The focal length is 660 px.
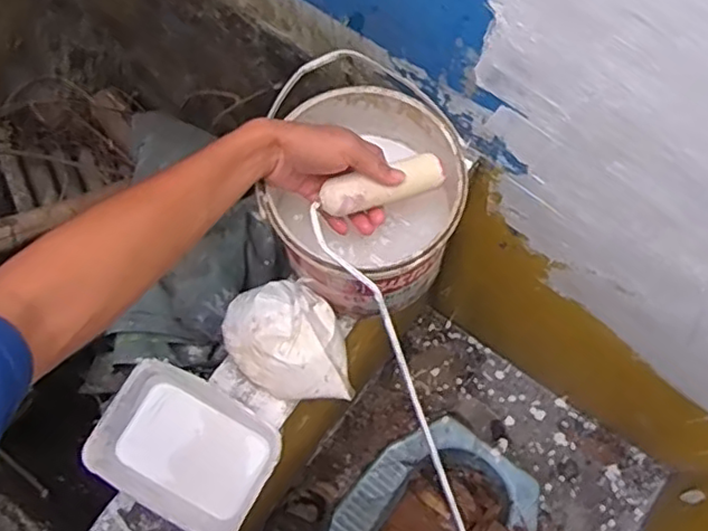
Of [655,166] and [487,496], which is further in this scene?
[487,496]

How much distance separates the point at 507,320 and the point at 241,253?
67.5 centimetres

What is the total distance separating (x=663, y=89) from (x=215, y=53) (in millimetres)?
718

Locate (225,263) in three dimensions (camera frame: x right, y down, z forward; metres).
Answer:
(-0.208, -0.004, 1.073)

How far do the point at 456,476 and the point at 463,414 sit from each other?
5.55 inches

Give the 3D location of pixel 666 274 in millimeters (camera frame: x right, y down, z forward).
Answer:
(358, 10, 754)

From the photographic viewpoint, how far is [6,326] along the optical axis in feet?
1.207

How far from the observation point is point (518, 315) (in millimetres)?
1450

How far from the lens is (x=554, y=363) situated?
1418mm

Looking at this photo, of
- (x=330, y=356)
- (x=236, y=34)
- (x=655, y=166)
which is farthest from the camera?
(x=236, y=34)

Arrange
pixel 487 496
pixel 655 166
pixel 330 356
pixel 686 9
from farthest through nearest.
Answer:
pixel 487 496, pixel 330 356, pixel 655 166, pixel 686 9

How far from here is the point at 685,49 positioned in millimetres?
479

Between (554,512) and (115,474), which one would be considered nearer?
(115,474)

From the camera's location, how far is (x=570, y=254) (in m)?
0.856

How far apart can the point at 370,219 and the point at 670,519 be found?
3.312ft

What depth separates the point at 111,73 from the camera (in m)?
1.450

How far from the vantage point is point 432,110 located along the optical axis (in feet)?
1.985

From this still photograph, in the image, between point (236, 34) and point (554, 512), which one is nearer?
point (236, 34)

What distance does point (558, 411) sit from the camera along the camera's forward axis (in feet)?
4.635

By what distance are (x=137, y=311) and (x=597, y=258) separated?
666 millimetres

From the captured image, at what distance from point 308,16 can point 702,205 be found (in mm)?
484

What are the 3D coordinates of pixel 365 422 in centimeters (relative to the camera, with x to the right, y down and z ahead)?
(2.4, 33.4, 141.5)

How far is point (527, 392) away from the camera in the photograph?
1426mm
